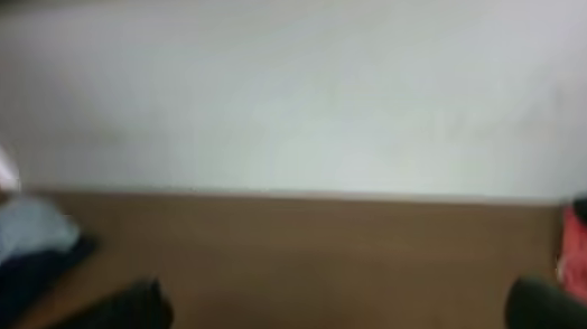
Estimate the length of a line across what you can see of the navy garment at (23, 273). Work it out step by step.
Physical span ≈ 7.1 cm
Endpoints: (10, 258), (43, 294)
Apparent span = sqrt((43 - 10)^2 + (294 - 258)^2) = 49 px
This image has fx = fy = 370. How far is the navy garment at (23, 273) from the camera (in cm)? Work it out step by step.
Depth = focal length * physical span / apparent span = 370 * 7.1 / 49 = 53.6 cm
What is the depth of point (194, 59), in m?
0.598
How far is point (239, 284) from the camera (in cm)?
52.6
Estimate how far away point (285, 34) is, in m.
0.539
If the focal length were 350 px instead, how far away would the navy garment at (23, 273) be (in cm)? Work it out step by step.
Depth = focal length * physical span / apparent span = 350 * 7.1 / 49 = 50.7 cm
